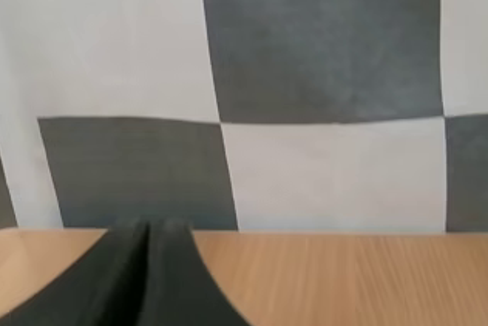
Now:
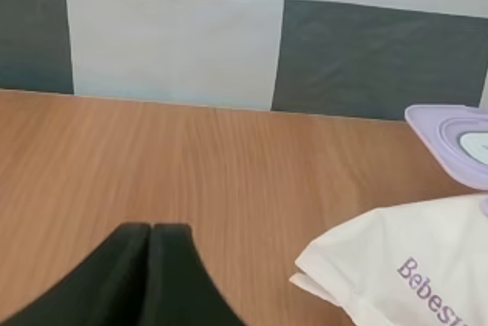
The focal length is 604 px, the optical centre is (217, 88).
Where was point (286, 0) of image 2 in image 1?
[447, 119]
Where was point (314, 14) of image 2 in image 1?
[479, 129]
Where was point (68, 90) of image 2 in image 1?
[233, 227]
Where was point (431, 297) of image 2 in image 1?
out of view
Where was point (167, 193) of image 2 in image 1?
out of view
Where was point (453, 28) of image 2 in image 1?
out of view
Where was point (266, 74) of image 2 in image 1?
[435, 195]
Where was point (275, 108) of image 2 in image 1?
[450, 230]
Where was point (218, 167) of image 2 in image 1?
[399, 307]
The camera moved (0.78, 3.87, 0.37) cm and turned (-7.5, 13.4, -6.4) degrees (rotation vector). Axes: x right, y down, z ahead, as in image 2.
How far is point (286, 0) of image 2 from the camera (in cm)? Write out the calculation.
Match in image 1: (447, 119)
Lens distortion: small
With the camera's turn undone = (447, 119) rotated by (7.5, -13.4, 6.4) degrees = (296, 57)
Parallax in y = 57 - 0 = 57 px
Pixels from centre = 57 - 88 = -31 px
Depth = (focal length · move down - pixels from centre · move ahead) / parallax = (604 · 3.87 - (-31) · 0.37) / 57 = (2337.48 - (-11.47)) / 57 = 2348.95 / 57 = 41.2 cm
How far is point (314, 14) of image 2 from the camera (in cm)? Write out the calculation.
Match in image 1: (479, 129)
Lens distortion: small
With the camera's turn undone = (479, 129) rotated by (7.5, -13.4, 6.4) degrees = (322, 69)
Parallax in y = 69 - 14 = 55 px
Pixels from centre = 69 - 88 = -19 px
Depth = (focal length · move down - pixels from centre · move ahead) / parallax = (604 · 3.87 - (-19) · 0.37) / 55 = (2337.48 - (-7.03)) / 55 = 2344.51 / 55 = 42.6 cm
